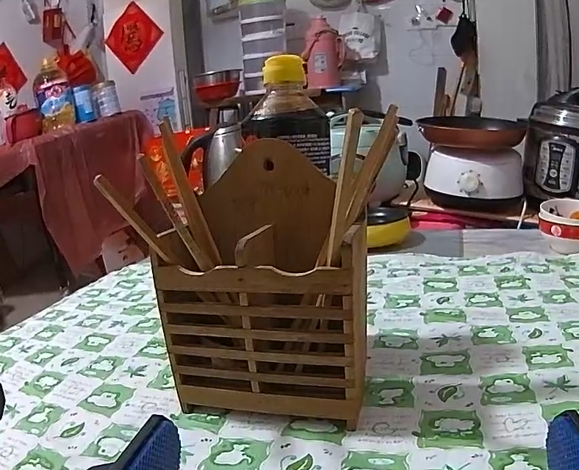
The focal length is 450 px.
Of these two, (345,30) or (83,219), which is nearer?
(83,219)

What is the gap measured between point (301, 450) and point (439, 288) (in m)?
0.319

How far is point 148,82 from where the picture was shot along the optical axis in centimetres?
247.3

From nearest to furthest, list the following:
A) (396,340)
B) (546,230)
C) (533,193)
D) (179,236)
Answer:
1. (179,236)
2. (396,340)
3. (546,230)
4. (533,193)

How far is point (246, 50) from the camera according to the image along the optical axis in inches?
87.09

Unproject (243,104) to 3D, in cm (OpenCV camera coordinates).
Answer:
(-26.3, -70.9, 239.1)

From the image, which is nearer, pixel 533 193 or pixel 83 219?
pixel 533 193

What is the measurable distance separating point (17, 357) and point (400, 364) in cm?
42.5

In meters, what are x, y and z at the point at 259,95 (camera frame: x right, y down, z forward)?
(-0.165, -0.708, 2.220)

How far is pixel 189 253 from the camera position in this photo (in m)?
0.344

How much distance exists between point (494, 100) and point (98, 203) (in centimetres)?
197.7

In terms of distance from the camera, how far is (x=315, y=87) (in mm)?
2181

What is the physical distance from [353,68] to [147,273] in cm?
193.2

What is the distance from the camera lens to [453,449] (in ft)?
0.841

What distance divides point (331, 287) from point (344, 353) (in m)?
0.049

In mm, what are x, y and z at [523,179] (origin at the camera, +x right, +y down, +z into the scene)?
(516, -137, 913)

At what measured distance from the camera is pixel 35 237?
2201mm

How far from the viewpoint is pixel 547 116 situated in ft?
2.780

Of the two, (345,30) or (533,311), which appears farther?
(345,30)

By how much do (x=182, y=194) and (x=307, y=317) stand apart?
0.142 meters

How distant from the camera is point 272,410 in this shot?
1.023ft

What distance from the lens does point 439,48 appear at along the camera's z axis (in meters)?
2.247

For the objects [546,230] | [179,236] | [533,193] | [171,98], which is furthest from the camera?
[171,98]
